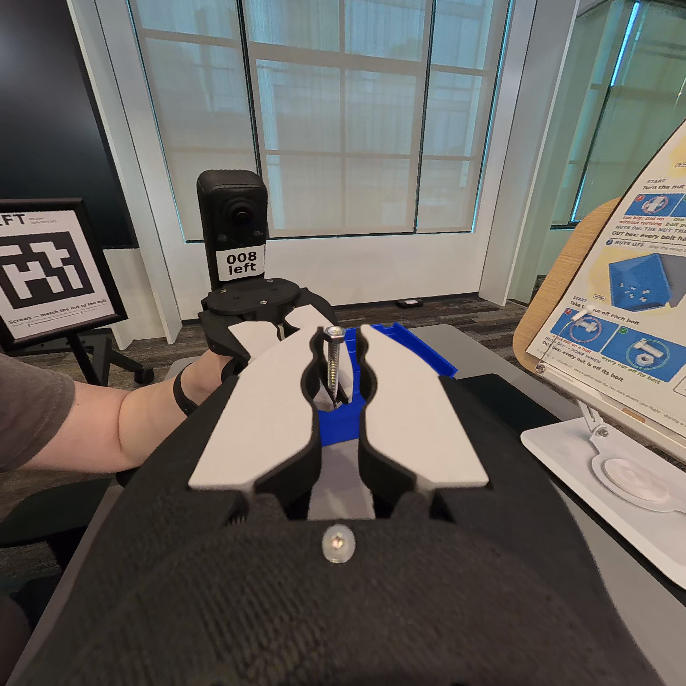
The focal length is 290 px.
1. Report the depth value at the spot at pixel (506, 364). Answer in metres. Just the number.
0.657
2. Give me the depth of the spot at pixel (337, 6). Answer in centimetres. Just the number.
221.9
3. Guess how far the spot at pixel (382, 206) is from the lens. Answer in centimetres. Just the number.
291.7
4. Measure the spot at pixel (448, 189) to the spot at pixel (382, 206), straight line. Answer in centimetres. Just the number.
75.4
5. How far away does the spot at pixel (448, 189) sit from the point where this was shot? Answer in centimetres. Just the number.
301.7
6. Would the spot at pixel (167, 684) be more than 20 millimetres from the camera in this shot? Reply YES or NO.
YES
